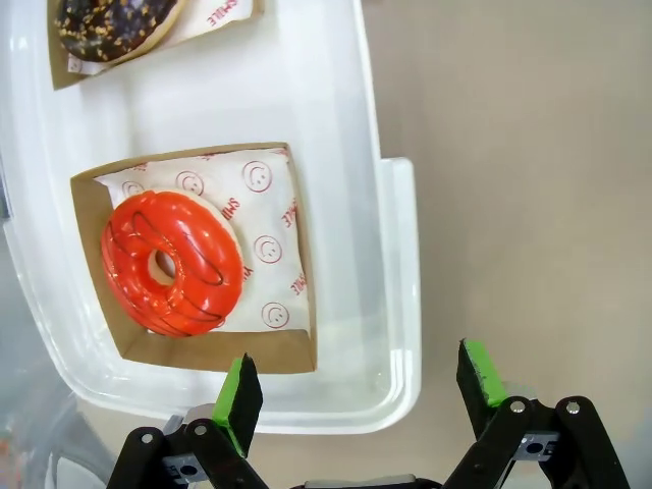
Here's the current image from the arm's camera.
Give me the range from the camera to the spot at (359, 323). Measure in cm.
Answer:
About 22.6 centimeters
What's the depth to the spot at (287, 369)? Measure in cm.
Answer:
About 21.0 centimeters
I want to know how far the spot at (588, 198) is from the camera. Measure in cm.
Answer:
About 19.3 centimeters
